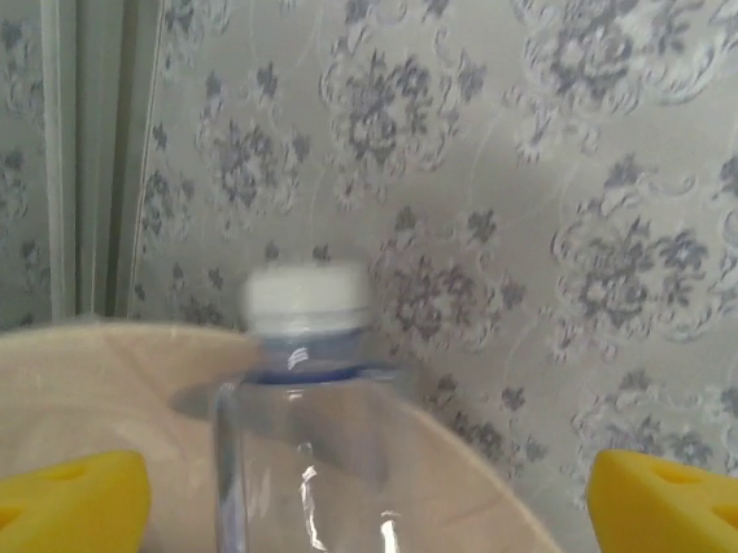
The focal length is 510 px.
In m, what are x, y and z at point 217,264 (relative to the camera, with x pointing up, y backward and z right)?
(0.007, -0.302, -0.091)

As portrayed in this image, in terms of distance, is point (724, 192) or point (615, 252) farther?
point (615, 252)

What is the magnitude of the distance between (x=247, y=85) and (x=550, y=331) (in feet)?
0.574

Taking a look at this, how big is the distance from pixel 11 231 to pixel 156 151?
94 mm

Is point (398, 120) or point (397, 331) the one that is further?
point (397, 331)

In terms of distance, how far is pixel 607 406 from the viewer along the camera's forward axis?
8.56 inches

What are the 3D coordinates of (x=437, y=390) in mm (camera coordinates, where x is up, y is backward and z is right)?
(-58, -261, 35)

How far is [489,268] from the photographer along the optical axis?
21.7cm

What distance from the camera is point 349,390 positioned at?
0.183 metres

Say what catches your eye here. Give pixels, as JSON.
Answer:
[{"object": "clear bottle", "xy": [309, 483]}]

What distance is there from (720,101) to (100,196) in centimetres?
29.3

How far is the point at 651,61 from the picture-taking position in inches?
6.26

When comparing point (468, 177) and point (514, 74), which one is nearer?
point (514, 74)

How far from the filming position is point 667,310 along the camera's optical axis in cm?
18.9

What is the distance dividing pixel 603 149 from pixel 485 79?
0.048 meters

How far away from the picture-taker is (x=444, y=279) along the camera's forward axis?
0.230m

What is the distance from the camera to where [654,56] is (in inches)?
6.23

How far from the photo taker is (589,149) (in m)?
0.178
